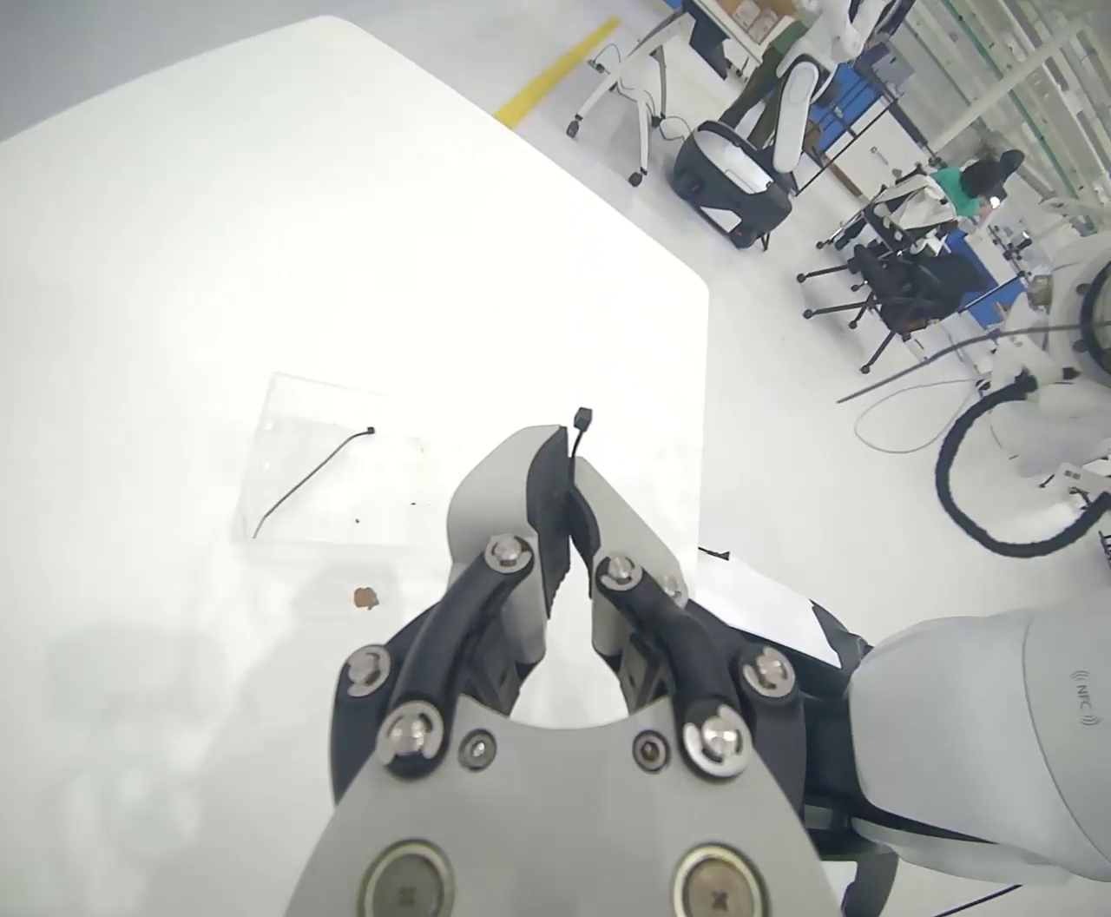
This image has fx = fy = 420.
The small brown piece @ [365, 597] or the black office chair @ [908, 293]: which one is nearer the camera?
the small brown piece
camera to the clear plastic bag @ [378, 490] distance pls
roughly 26.3 cm
